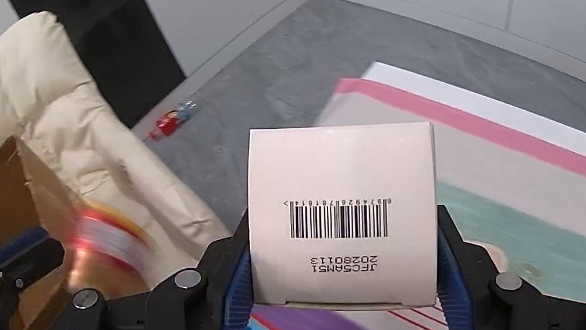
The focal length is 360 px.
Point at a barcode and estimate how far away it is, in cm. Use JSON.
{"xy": [339, 223], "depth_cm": 8.8}
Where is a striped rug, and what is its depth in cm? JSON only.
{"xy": [575, 218], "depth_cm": 34.9}
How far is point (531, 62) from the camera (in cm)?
115.3
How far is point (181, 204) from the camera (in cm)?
37.2
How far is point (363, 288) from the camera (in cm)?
8.5
